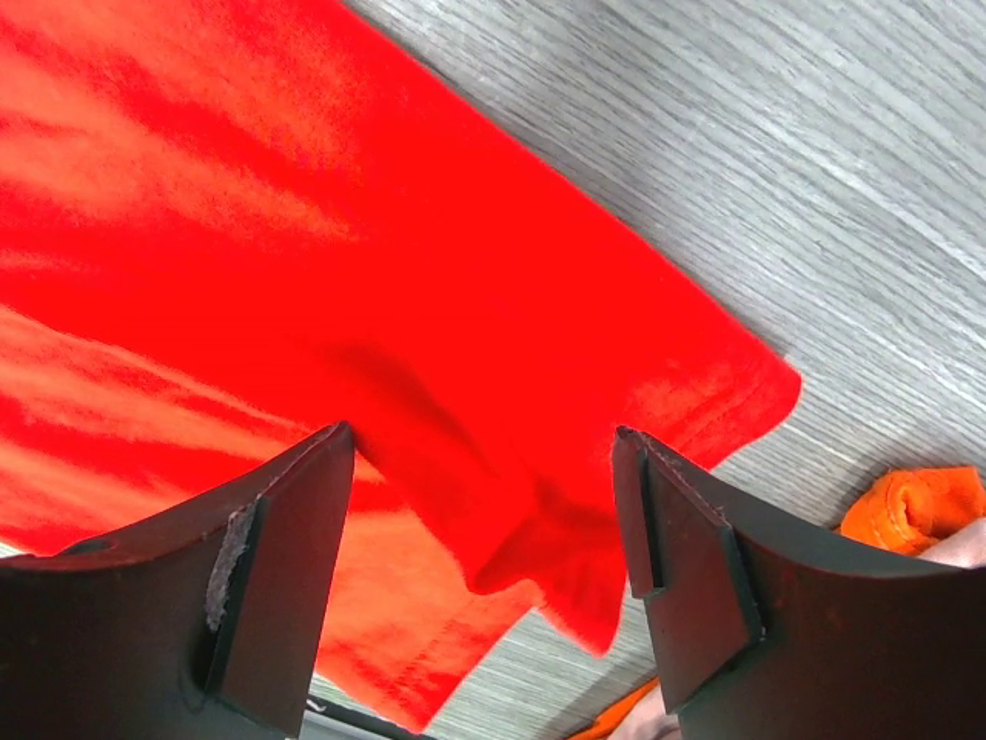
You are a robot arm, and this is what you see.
- In the picture, would the orange cloth near <912, 509> be moved right or left to get to the red cloth near <268, 238>?
= left
- Image-space vertical direction needed to move the orange cloth near <912, 509> onto the red cloth near <268, 238>: up or down?
= up
- gripper goes 4 inches forward, fingertips short of the red cloth near <268, 238>? True or false?
= False
